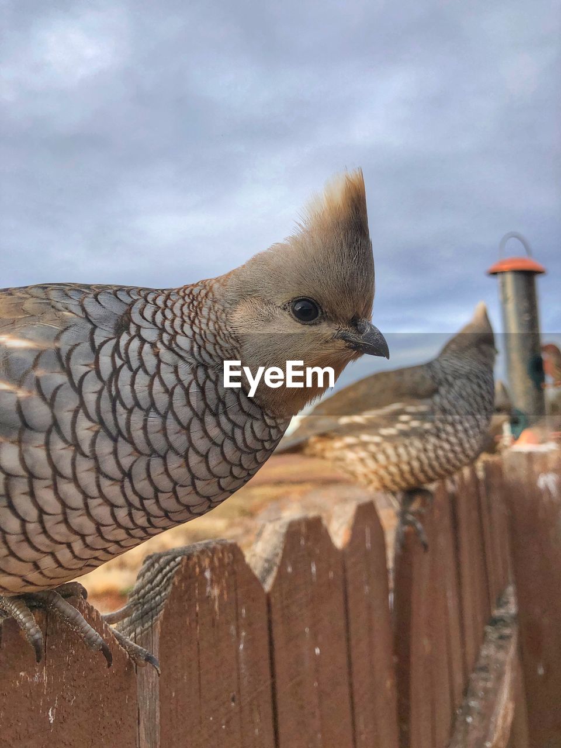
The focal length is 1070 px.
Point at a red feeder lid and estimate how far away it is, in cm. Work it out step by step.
Position in the image: (515, 261)
Opposite edges: (499, 254), (544, 267)
Apparent span = √((544 − 499)² + (267 − 254)²) = 47 px
Actual span ≈ 7.5 cm
Distance = focal length × actual span ÷ apparent span = 1070 × 7.5 ÷ 47 = 170.7 cm
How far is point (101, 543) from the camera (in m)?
0.659
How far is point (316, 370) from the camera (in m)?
0.687
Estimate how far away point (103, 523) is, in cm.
65.6
